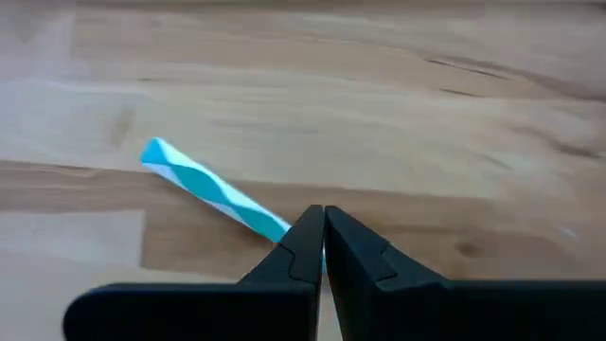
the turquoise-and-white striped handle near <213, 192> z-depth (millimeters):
138
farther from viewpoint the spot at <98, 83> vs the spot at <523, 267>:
spot at <98, 83>
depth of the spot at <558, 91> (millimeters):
135
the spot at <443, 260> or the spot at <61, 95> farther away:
spot at <61, 95>
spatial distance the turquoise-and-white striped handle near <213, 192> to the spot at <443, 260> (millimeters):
105
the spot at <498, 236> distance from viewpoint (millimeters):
132
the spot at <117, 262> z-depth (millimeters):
150
